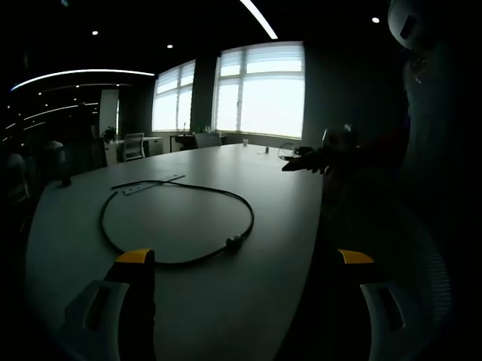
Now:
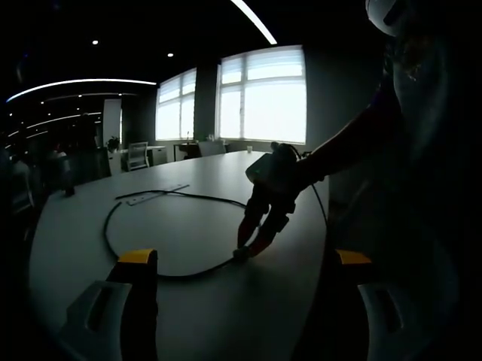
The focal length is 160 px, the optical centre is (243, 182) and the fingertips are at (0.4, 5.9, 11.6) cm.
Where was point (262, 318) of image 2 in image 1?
[254, 306]
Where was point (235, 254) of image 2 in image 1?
[228, 243]
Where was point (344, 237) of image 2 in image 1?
[336, 233]
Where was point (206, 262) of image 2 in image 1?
[201, 250]
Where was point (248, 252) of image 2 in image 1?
[241, 241]
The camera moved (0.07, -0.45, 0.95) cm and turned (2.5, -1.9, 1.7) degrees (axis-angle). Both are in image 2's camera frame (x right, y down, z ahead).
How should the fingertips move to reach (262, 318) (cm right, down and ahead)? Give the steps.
Same point in image 1: (254, 306)
Lens distortion: too large to triangulate
Estimated depth ~ 15.5 cm
Right of the camera ~ 2.5 cm
Down from the camera ~ 18.3 cm
Offset = (right, down, depth) - fingertips = (2.5, 18.3, 15.5) - (0.4, 5.9, 11.6) = (2.1, 12.4, 3.9) cm
If I closed now, would that point be between the fingertips? no
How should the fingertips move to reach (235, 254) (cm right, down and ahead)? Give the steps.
Same point in image 1: (228, 243)
Lens distortion: small
Without the rotation = (228, 243) rotated by (-2.5, 1.9, -1.7) degrees = (235, 251)
Parallax in y = 251 - 254 = -3 px, too small to triangulate
Estimated depth ~ 27.1 cm
Right of the camera ~ -1.5 cm
Down from the camera ~ 13.2 cm
Offset = (right, down, depth) - fingertips = (-1.5, 13.2, 27.1) - (0.4, 5.9, 11.6) = (-1.9, 7.3, 15.5) cm
If I closed now, would that point be between the fingertips? no
